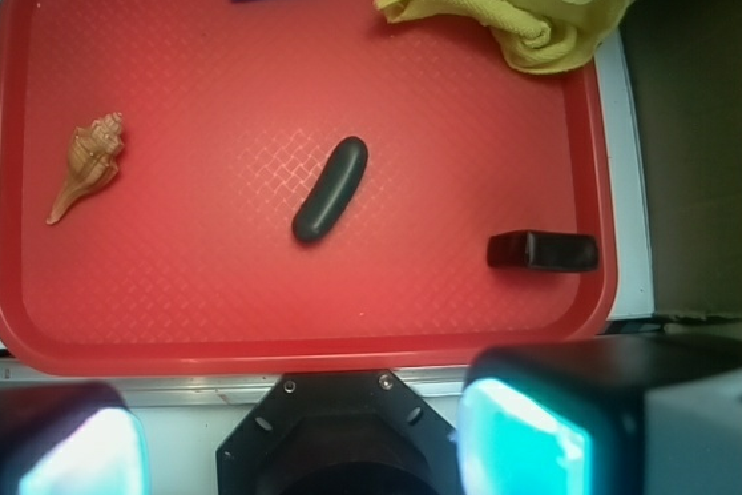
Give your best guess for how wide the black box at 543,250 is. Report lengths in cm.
My estimate is 2.3 centimetres.
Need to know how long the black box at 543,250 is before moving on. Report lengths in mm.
It's about 63 millimetres long.
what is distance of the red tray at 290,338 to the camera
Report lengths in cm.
28.0 centimetres.
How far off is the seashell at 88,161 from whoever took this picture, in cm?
It's roughly 27.2 centimetres from the lens.
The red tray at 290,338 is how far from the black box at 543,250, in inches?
approx 6.2 inches
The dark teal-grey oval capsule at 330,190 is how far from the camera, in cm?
I'd say 26.7 centimetres.
